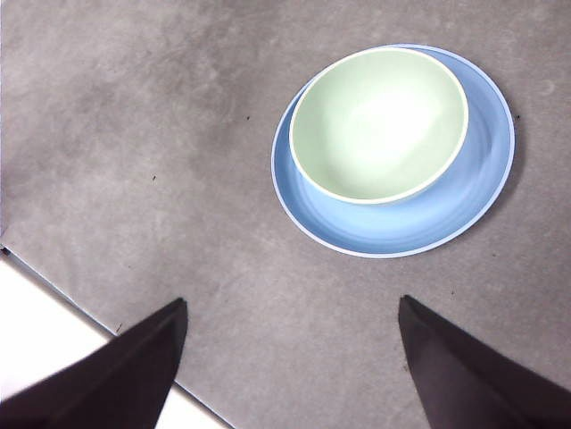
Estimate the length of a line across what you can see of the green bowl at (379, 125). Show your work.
Physical size ~ 13.8 cm
Edge pixels: (295, 159), (464, 92)
Apparent size = sqrt((464 - 295)**2 + (159 - 92)**2) = 182 px
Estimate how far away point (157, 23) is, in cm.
52.7
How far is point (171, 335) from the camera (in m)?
0.108
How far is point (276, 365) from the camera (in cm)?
33.1
